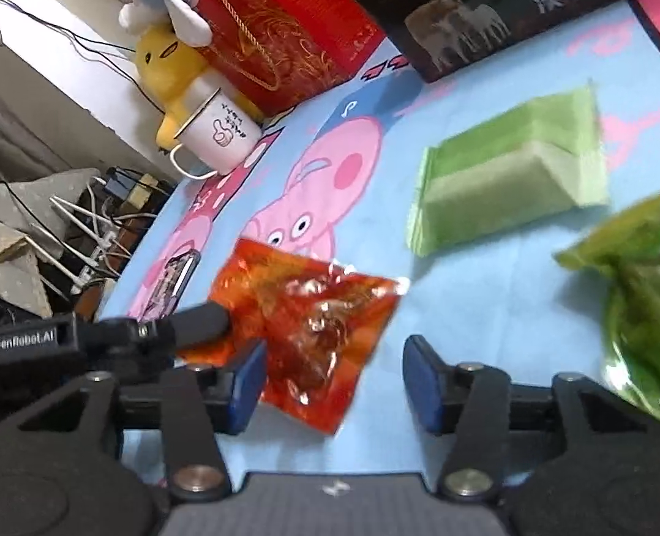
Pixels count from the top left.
### Please report the distance between the lens and pixel (453, 2). Use inches.
around 8.9 inches

### Tell me how far into the scene pixel (394, 443) sits, measured from the camera. Use inches.
around 5.7 inches

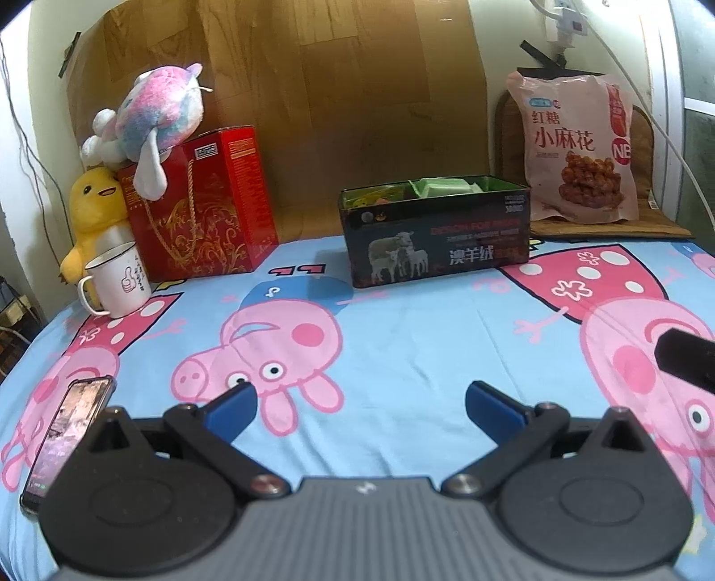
### Please report the distance between the lens and pixel (437, 327). Use inches.
around 10.4 inches

### Tell me how far into the scene pixel (423, 84) sits, measured from the camera. Use inches.
around 15.5 inches

